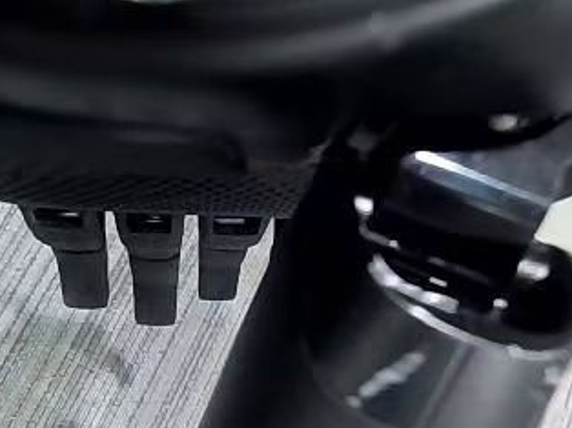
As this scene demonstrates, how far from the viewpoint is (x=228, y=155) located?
6.4 centimetres

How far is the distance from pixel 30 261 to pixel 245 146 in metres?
0.57

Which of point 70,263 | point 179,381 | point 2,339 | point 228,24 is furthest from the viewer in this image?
point 179,381

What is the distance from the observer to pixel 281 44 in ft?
0.18

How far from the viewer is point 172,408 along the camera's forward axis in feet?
1.99

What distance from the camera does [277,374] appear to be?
66 millimetres

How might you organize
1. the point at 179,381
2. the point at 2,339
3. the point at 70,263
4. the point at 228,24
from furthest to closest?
the point at 179,381 → the point at 2,339 → the point at 70,263 → the point at 228,24

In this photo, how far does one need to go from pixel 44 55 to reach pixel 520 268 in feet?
0.18

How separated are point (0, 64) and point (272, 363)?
0.142ft

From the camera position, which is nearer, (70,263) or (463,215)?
(463,215)

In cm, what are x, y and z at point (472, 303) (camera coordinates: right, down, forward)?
(2.0, 1.0, 6.2)

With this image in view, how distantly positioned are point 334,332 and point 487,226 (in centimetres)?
1.9

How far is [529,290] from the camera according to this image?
0.07m

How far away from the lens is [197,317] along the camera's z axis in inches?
25.29

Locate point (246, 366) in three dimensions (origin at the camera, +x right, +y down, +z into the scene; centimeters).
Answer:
(-0.5, 2.1, 7.2)

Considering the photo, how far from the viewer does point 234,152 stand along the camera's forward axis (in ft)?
0.21

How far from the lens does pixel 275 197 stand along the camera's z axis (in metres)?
0.08

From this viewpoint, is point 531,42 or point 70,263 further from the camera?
point 70,263

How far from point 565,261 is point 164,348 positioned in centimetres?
59.4

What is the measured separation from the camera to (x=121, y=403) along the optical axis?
57.9 cm

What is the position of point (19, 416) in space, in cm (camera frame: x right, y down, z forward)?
(-27.8, 20.8, 52.5)

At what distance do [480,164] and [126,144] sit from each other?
0.121ft

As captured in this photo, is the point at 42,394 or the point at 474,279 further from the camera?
the point at 42,394
